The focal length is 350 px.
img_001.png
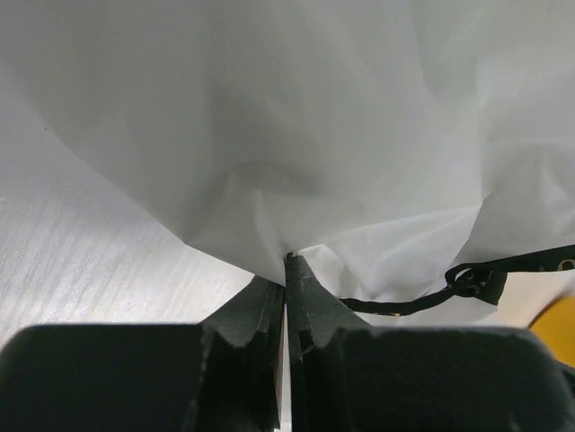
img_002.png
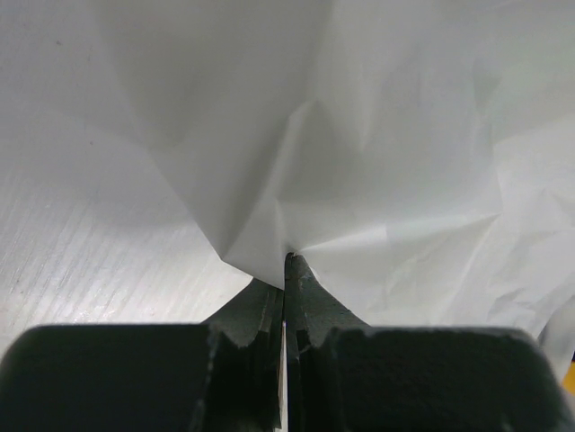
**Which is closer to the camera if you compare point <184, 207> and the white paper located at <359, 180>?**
point <184, 207>

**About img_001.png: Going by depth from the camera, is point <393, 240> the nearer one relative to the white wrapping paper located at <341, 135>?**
no

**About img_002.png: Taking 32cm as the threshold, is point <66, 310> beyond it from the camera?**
no

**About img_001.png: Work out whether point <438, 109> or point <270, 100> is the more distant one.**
point <438, 109>

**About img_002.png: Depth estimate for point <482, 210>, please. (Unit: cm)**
23cm

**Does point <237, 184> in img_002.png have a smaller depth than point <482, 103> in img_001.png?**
yes

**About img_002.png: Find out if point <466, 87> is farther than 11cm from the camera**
yes

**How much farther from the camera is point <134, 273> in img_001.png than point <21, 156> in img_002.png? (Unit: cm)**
4cm

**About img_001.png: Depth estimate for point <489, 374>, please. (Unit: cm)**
3cm

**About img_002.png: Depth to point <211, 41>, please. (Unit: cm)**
12cm

